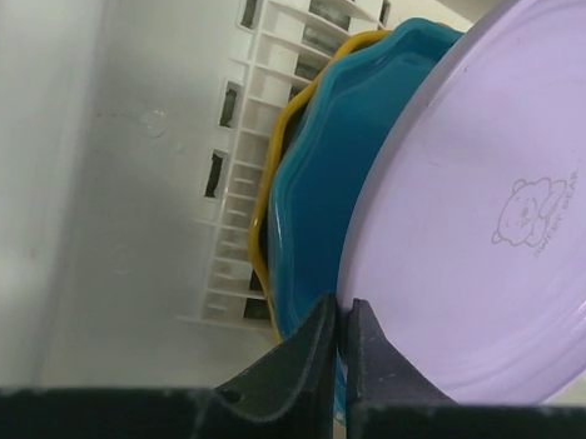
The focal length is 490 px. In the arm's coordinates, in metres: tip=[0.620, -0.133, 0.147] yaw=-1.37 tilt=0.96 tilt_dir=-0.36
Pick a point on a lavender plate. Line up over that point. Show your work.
Lavender plate: pixel (541, 185)
Where the gripper would land: (281, 286)
Error right in the picture ≈ 0.082 m
Error up in the picture ≈ 0.038 m
Picture right, in the arm's axes = (cos(yaw), sin(yaw)) = (cos(-1.37), sin(-1.37)) = (0.199, -0.980)
Picture up, in the arm's axes = (-sin(yaw), cos(yaw)) = (0.980, 0.199)
Move = error right × picture right + error up × picture up = 0.082 × (0.199, -0.980) + 0.038 × (0.980, 0.199) = (0.054, -0.073) m
Goal = tip + move = (0.620, -0.133) + (0.054, -0.073) = (0.674, -0.206) m
Length of the move = √(0.054² + (-0.073)²) = 0.091 m
Already lined up (within 0.02 m)? 0.091 ≥ 0.02, so no
